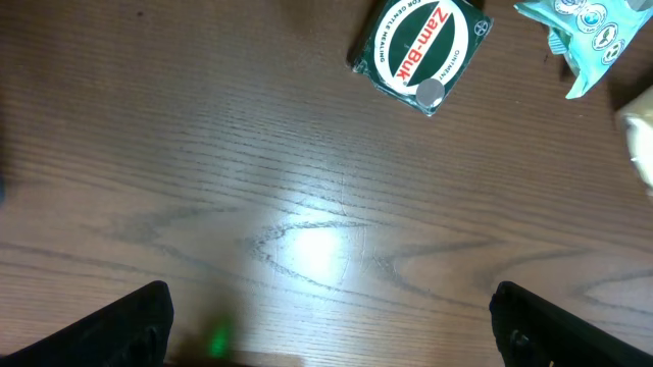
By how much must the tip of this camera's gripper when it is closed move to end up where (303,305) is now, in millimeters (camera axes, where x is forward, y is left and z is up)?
(213, 23, -79)

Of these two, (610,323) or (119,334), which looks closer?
(119,334)

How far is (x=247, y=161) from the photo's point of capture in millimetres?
245

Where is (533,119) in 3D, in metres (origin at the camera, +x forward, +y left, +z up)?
(0.237, -0.147, 0.047)

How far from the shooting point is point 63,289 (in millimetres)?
293

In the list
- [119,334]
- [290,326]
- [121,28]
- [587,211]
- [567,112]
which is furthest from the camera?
[290,326]

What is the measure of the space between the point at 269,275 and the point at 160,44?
0.646 ft

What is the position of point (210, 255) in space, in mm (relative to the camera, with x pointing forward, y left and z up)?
(281, 101, -60)

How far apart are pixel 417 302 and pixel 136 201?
0.851 ft

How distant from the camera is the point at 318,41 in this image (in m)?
0.21

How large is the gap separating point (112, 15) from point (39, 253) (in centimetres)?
21.0

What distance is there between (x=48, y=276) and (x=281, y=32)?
290 mm

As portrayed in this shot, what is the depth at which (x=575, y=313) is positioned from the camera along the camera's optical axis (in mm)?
324

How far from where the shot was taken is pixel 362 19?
0.21 meters

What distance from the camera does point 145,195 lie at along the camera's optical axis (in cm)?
25.5

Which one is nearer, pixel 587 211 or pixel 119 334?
pixel 119 334

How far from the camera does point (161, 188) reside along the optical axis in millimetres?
253

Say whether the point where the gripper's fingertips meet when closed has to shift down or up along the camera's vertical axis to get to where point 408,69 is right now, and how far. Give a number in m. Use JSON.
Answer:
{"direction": "up", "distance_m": 0.102}

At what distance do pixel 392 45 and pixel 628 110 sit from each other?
187 millimetres

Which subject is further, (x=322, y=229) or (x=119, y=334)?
(x=322, y=229)

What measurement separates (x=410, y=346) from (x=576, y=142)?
241 mm

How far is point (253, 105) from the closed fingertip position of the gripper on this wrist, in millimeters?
167

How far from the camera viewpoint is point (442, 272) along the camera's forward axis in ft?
0.97

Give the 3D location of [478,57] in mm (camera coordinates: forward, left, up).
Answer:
(218, -98, 84)

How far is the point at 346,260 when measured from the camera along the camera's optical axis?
0.29 metres

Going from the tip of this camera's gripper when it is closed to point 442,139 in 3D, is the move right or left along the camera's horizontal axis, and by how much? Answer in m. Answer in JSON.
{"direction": "right", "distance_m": 0.083}

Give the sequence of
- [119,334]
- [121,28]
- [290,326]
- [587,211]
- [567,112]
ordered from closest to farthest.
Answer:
[119,334] < [121,28] < [567,112] < [587,211] < [290,326]
